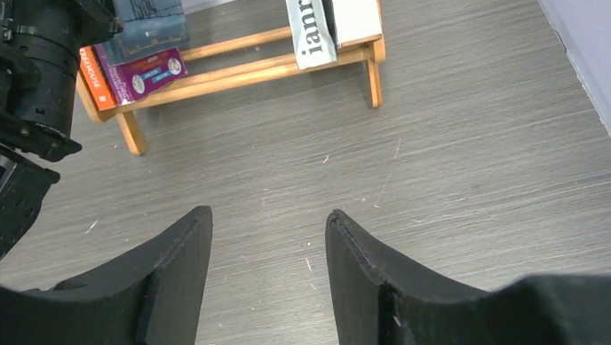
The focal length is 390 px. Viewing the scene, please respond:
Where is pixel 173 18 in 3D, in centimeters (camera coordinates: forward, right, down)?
(46.3, -16.4, -19.2)

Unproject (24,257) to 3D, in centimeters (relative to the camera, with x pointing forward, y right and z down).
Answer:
(51.8, -40.5, 12.3)

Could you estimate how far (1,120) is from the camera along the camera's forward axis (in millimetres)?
231

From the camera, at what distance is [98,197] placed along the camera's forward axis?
21.01 inches

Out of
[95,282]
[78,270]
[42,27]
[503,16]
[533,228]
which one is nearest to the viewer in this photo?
[95,282]

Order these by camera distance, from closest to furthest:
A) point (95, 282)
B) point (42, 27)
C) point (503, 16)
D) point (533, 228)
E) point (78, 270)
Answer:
point (95, 282) → point (42, 27) → point (533, 228) → point (78, 270) → point (503, 16)

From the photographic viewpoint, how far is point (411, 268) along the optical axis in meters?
0.091

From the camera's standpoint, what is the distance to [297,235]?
483 mm

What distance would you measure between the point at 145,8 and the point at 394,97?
0.334 m

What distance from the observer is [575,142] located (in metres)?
0.480

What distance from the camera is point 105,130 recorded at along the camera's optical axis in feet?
1.866

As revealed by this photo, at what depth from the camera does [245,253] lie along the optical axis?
48.4 centimetres

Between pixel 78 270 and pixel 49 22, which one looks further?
pixel 78 270

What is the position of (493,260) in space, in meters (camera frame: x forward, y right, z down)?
(0.448, 0.210, 0.099)

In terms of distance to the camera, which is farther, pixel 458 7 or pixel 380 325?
pixel 458 7

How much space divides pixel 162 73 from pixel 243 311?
1.066 feet

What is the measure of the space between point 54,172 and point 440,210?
1.324ft

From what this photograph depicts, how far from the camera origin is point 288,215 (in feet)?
1.616

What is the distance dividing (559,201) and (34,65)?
53.2 cm

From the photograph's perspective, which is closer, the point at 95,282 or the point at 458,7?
the point at 95,282

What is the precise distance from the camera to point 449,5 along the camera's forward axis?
1.848ft

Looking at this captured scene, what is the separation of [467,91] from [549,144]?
11.4 centimetres

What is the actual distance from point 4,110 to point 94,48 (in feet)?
0.693
